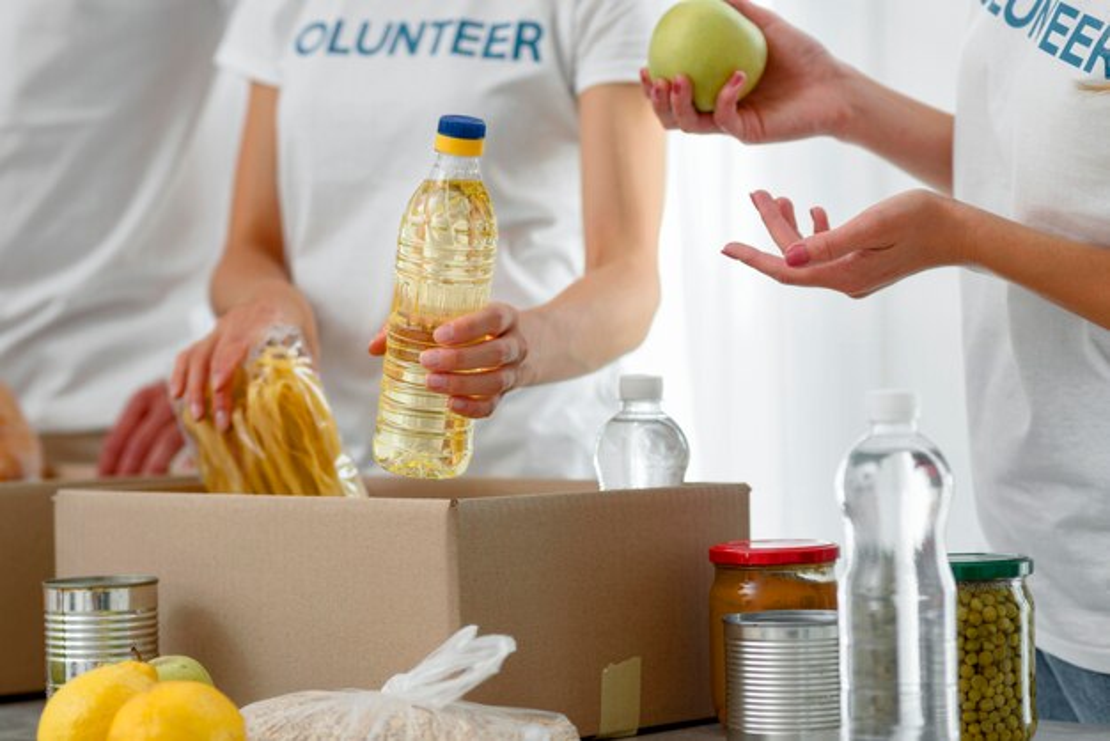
Input: which one is more distant the clear plastic bag at (273, 429) or the brown cardboard at (424, 585)
Output: clear plastic bag
Input: Ranking point (447, 45) and point (1100, 15) by distance from the camera, which comes out farther?
Output: point (447, 45)
Input: depth of the bottle of cooking oil at (435, 300)
Give it in metres. Just the number.
Output: 1.78
Input: How far is the glass jar with red lid at (766, 587) from where the picture was taken? Give it in metres. Just the number.
Output: 1.69
